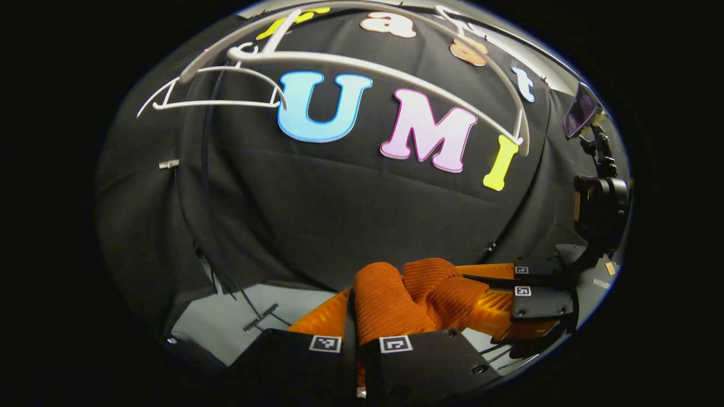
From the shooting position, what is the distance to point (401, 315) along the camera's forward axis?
3.45 inches

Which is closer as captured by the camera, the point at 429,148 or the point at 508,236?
the point at 429,148

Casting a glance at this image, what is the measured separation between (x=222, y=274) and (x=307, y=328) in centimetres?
114.9

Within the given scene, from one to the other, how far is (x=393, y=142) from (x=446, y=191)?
0.29 meters

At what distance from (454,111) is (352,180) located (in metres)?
0.47

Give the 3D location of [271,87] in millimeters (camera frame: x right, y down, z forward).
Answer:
(-333, -500, 470)

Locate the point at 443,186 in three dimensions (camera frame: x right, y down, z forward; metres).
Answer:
(0.312, -0.085, 0.638)

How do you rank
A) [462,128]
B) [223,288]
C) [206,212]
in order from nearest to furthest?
[462,128], [206,212], [223,288]

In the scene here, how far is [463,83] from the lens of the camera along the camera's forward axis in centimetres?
45.5

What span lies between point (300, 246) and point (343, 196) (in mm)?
369

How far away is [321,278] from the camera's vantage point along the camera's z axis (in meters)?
0.96

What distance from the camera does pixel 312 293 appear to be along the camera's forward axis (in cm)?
104.1

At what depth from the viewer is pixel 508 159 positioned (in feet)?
1.76

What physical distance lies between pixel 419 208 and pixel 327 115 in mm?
525

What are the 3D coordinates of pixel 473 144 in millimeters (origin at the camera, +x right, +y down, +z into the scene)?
(420, -261, 547)

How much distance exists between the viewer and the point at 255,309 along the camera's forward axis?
2.279 feet

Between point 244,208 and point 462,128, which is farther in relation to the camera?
point 244,208

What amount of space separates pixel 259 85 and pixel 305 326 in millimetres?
801

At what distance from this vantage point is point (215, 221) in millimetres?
680

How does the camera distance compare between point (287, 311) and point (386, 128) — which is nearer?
point (386, 128)

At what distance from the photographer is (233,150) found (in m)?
0.58

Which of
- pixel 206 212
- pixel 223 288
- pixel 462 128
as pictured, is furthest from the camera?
pixel 223 288

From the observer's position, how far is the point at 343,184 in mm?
659
